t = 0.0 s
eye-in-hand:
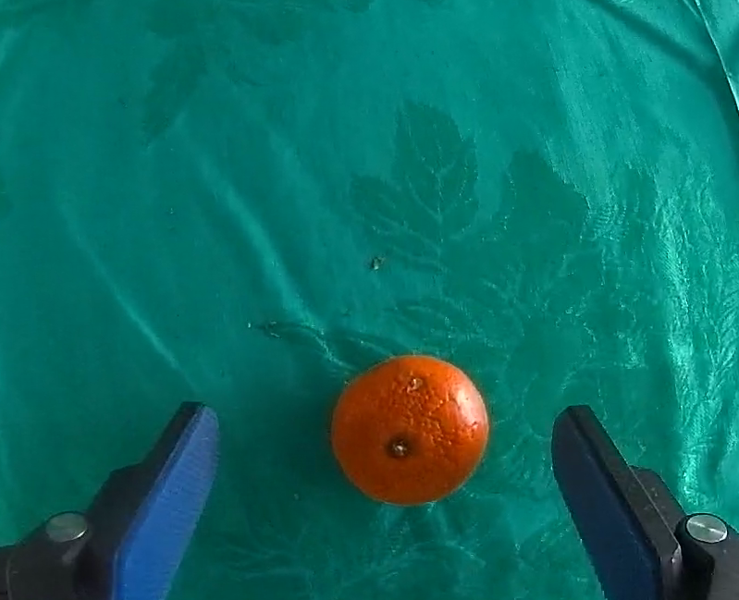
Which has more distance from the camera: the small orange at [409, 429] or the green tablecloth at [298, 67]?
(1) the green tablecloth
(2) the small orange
(1)
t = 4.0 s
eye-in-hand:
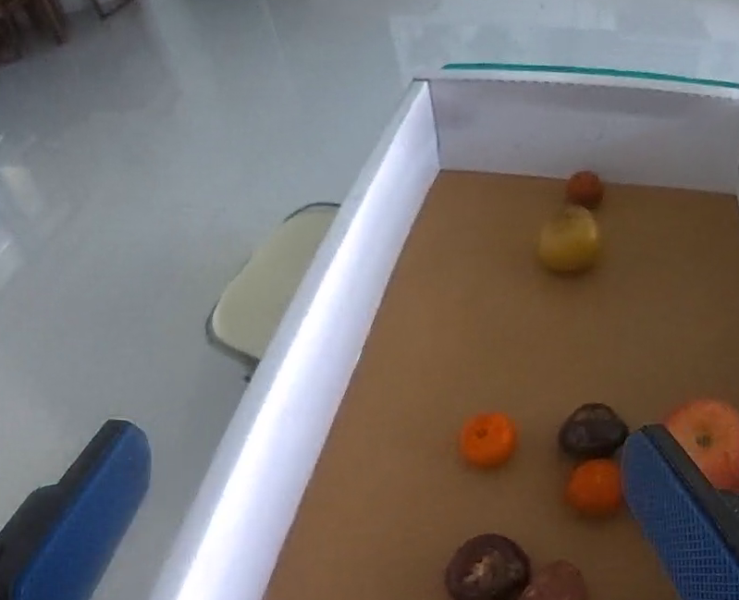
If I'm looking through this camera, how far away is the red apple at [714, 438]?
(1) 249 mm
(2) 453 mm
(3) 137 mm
(1)
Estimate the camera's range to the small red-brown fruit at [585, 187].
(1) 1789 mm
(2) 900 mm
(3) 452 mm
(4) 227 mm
(3)
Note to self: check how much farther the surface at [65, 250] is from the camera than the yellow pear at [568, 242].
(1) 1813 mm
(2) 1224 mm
(2)
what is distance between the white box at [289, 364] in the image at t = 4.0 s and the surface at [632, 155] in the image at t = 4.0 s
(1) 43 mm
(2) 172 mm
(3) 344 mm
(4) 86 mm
(3)
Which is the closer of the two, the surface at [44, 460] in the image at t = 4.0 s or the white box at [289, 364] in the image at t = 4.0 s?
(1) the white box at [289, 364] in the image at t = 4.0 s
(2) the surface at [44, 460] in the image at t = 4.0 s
(1)
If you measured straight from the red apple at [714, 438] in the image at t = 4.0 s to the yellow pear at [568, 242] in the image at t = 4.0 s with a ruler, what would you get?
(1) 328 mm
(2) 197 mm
(2)
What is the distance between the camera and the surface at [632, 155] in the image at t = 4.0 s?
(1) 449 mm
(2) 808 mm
(1)
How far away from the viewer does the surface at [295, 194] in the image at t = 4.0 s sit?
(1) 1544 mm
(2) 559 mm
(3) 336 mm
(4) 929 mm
(1)
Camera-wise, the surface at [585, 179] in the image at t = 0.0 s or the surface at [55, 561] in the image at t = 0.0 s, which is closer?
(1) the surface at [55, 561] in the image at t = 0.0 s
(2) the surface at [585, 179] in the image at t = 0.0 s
(1)
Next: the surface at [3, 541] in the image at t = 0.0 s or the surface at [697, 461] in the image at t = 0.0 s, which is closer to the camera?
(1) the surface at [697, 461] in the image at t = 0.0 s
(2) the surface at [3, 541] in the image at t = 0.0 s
(2)
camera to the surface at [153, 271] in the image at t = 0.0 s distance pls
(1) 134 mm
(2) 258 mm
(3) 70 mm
(1)
